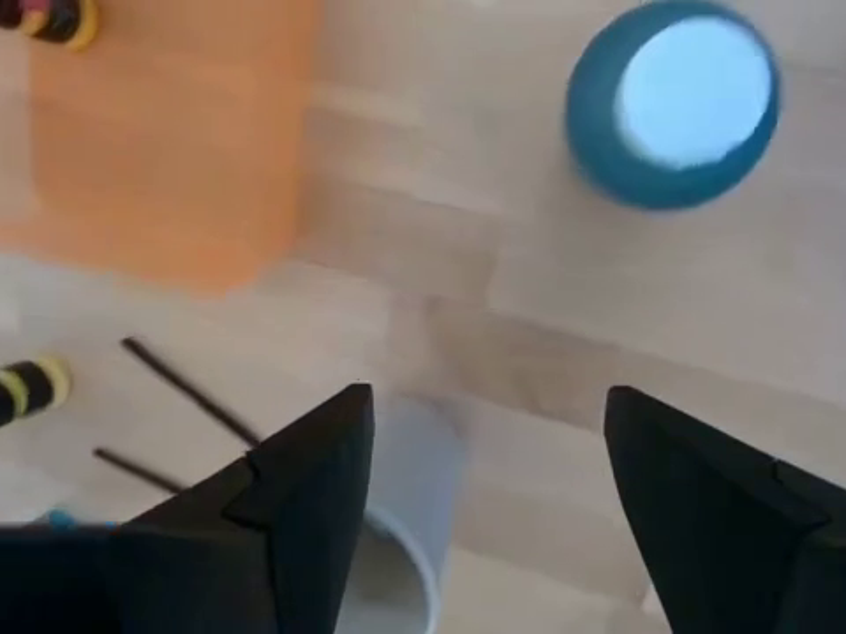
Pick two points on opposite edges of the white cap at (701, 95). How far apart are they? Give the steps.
Real span ≈ 2.8 cm
Edge pixels: (630, 60), (757, 124)
Span in pixels = √((757 − 630)² + (124 − 60)²) = 142 px
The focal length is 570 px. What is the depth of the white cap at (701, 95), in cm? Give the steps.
Depth = focal length × real span / span in pixels = 570 × 2.8 / 142 = 11.2 cm
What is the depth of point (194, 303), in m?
0.330
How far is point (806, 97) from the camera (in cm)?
24.4
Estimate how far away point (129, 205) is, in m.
0.325
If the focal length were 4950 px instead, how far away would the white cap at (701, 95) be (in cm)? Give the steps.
Depth = focal length × real span / span in pixels = 4950 × 2.8 / 142 = 97.6 cm
